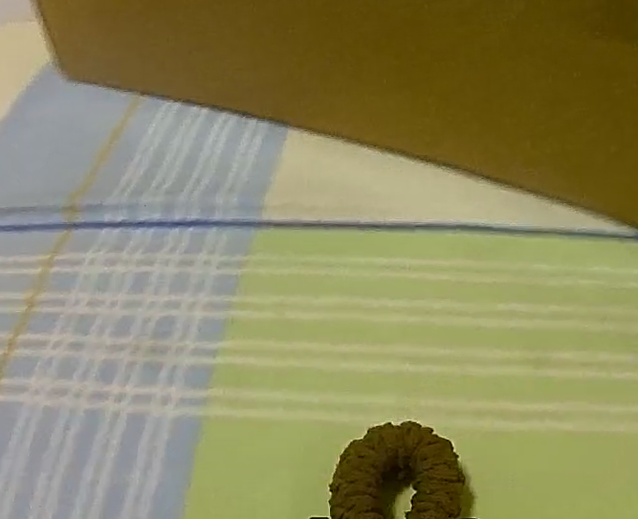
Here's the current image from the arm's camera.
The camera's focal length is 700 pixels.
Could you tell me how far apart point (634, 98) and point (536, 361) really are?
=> about 0.084 metres
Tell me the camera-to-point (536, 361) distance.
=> about 0.198 metres
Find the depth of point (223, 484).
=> about 0.183 metres
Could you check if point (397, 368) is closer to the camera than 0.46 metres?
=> yes
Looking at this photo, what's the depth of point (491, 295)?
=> about 0.217 metres
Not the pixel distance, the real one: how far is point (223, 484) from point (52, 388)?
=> about 0.069 metres
